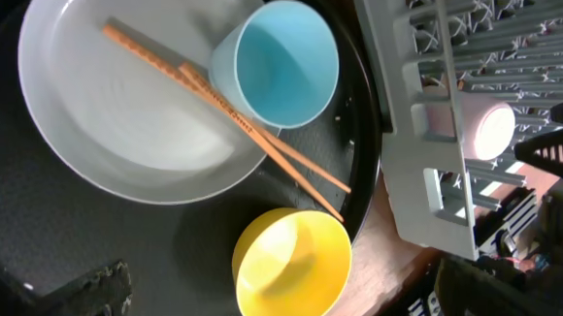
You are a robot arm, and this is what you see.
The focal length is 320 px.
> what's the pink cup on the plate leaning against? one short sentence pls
The pink cup isn't on the plate, it's in the grey rack on the right.
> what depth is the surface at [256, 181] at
30.4 cm
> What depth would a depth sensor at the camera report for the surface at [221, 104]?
24.7 cm
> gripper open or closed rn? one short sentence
The gripper is open, with its fingers spread wide apart at the bottom corners.
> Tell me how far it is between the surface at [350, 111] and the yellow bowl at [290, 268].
18.0 cm
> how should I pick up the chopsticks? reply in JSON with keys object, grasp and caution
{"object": "chopsticks", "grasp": "pinch both sticks across their shafts, where they're clear of the cup", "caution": "they're thin and can roll or slip apart, so close gently and don't knock the cup beside them"}
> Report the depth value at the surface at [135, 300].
27.0 cm
